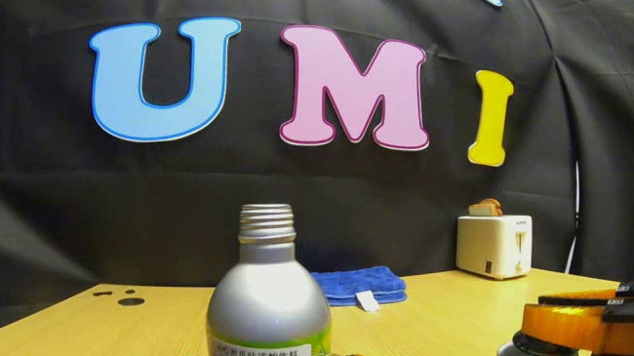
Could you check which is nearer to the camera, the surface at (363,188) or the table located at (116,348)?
the table located at (116,348)
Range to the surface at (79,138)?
19.6 inches
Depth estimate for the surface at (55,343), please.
9.7 inches
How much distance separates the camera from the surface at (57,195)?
19.1 inches
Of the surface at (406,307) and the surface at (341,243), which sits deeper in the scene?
the surface at (341,243)
